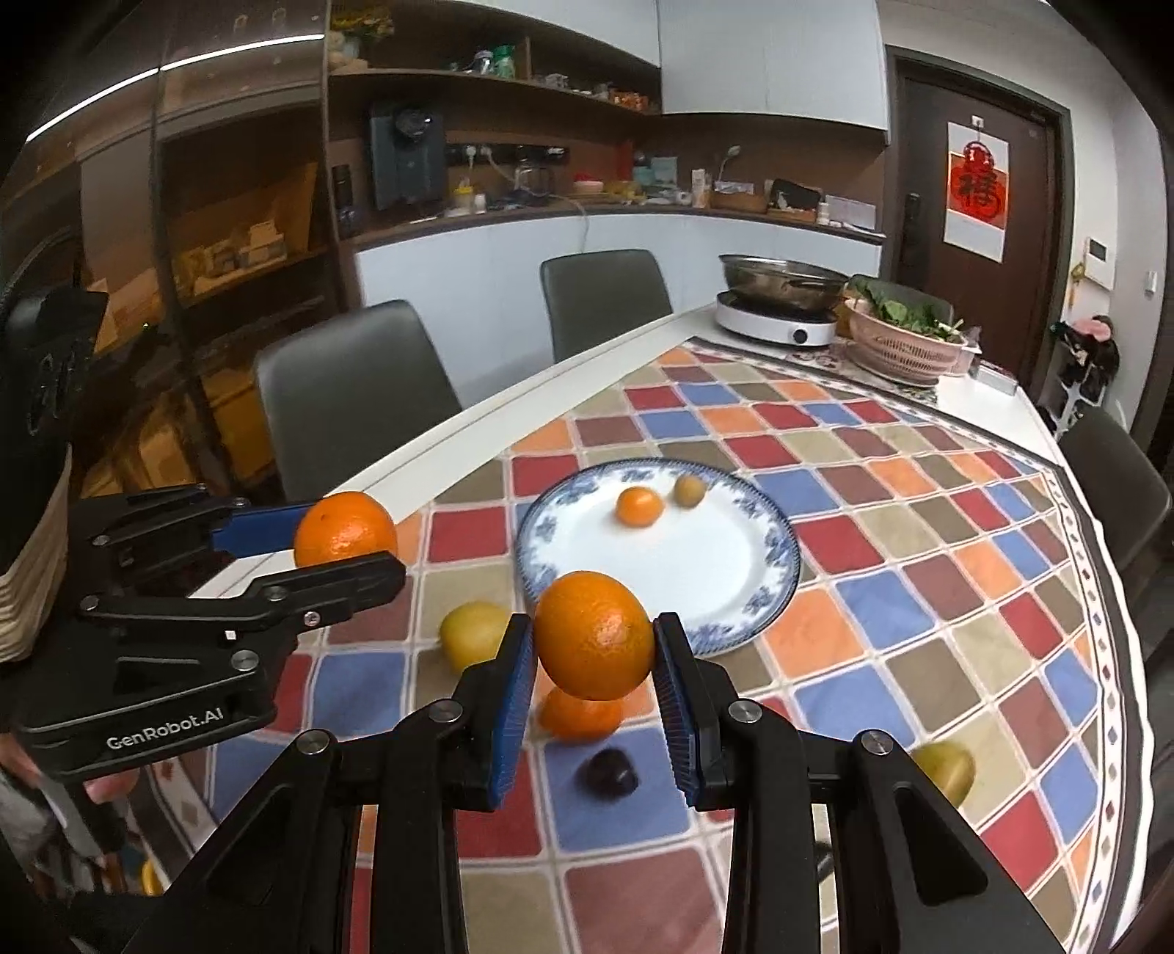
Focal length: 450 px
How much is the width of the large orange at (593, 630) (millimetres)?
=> 29 millimetres
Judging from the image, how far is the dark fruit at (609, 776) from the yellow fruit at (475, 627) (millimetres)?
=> 110 millimetres
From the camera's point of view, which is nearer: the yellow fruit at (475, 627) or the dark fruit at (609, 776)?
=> the dark fruit
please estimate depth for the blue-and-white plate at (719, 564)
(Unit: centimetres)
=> 33.2 centimetres
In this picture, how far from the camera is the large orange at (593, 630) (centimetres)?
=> 10.1 centimetres
